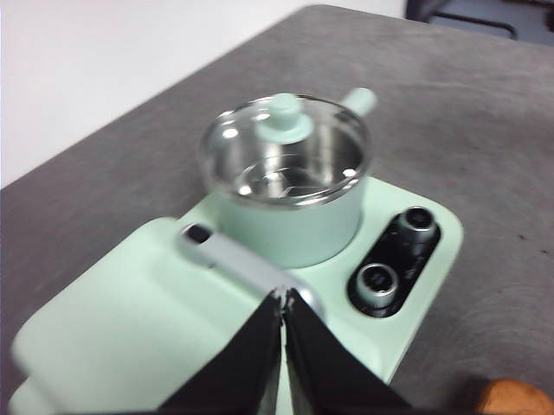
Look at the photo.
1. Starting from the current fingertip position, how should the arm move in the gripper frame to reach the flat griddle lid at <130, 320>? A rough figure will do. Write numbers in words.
five inches to the left / five inches down / six inches forward
